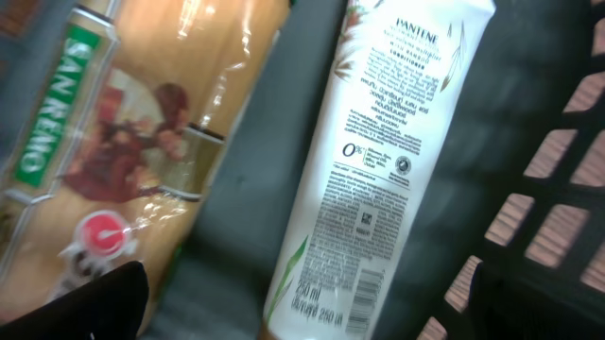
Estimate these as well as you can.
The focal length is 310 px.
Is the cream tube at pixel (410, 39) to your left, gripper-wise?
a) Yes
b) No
b
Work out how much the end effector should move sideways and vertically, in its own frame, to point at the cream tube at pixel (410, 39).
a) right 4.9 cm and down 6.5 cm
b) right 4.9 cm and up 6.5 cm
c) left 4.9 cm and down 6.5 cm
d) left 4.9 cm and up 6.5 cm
b
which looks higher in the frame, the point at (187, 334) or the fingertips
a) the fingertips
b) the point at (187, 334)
a
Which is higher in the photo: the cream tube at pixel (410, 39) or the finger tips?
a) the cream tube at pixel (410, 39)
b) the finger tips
a
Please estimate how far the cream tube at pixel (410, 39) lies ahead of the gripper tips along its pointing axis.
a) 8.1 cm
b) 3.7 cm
a
